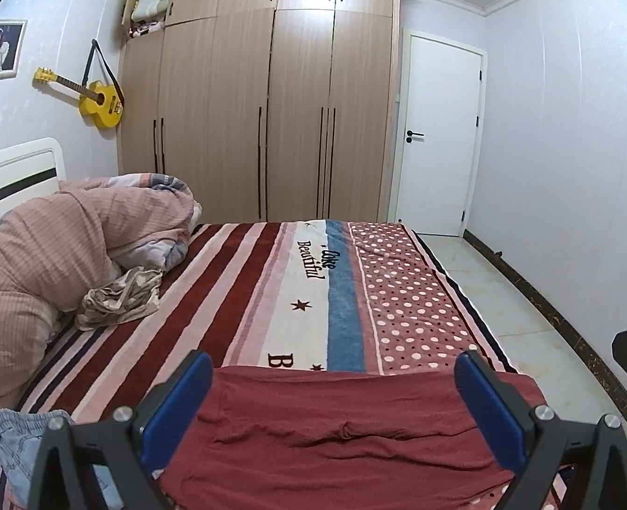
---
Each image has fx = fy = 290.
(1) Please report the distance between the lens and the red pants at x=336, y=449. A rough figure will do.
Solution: I'd say 355 mm.
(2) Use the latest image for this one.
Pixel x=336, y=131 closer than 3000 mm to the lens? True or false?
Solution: True
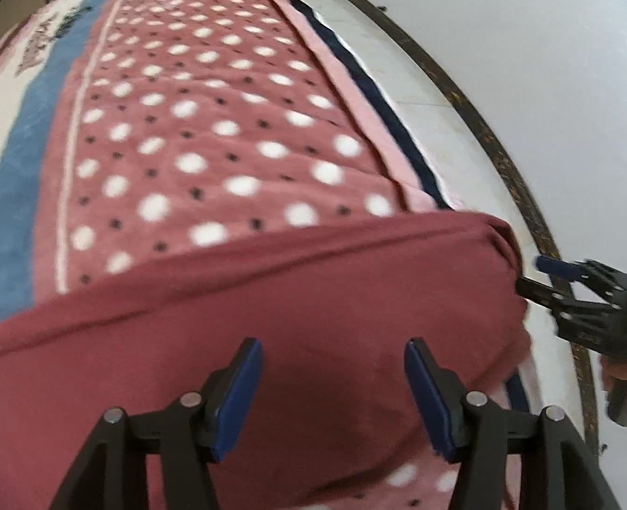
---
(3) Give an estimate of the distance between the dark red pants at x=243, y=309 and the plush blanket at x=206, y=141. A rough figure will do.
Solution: Straight line: 125 mm.
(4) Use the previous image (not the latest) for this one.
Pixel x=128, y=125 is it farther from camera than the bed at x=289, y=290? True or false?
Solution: True
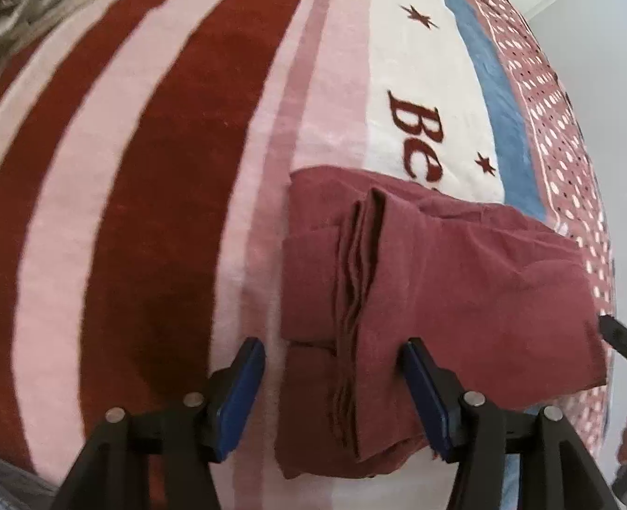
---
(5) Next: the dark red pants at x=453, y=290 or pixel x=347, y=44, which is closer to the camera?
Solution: It looks like the dark red pants at x=453, y=290 is nearer.
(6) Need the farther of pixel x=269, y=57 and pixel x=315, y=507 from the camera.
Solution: Looks like pixel x=269, y=57.
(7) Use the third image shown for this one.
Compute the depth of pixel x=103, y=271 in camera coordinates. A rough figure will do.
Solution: 121 mm or so.
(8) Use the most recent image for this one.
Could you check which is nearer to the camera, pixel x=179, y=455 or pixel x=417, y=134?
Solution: Pretty sure it's pixel x=179, y=455.
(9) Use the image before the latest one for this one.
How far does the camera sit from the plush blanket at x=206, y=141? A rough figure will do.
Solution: Roughly 186 mm.
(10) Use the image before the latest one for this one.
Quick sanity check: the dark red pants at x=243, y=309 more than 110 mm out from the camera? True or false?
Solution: True
